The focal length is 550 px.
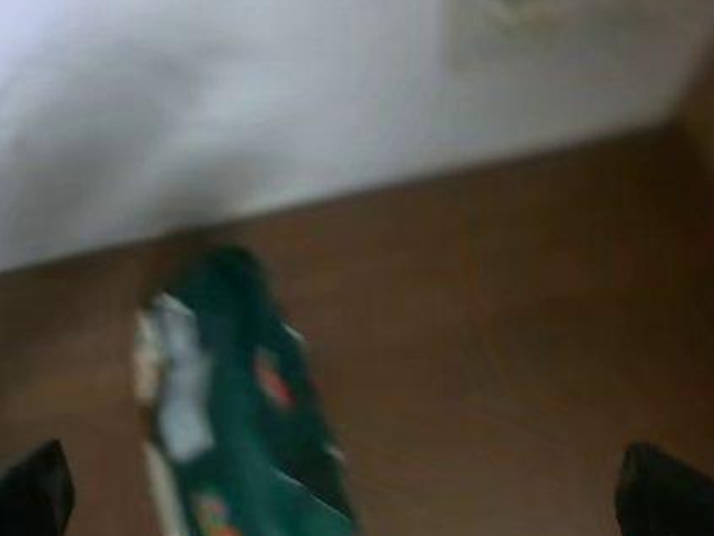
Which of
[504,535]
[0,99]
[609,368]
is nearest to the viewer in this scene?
[0,99]

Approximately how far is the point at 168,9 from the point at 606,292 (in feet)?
1.28

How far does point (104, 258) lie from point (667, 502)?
52.7 centimetres

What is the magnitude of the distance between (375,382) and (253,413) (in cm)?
13.3

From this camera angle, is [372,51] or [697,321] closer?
[372,51]

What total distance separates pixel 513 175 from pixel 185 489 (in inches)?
15.14

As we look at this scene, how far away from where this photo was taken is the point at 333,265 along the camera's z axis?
1.632ft

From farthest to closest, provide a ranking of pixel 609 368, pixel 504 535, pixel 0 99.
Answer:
pixel 609 368
pixel 504 535
pixel 0 99

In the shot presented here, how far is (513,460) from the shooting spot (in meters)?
0.41

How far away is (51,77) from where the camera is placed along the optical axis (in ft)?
1.13

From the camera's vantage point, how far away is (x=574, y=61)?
0.42 metres

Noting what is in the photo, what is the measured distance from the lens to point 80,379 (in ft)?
1.54

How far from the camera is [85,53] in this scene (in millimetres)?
335

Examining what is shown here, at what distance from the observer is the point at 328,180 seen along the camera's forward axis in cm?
50.1

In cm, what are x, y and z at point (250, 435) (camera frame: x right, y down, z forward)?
(-6.5, 10.2, 33.3)

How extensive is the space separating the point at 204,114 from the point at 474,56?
20.0 cm

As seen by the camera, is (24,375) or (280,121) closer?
(280,121)

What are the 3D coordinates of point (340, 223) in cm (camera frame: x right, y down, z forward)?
(-1.6, -4.2, 51.6)

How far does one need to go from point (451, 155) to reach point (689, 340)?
248mm

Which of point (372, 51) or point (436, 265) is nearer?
point (372, 51)

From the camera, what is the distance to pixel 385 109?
431mm

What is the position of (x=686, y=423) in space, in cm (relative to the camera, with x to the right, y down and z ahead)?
(24.7, 11.6, 41.5)

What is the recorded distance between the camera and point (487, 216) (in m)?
0.51
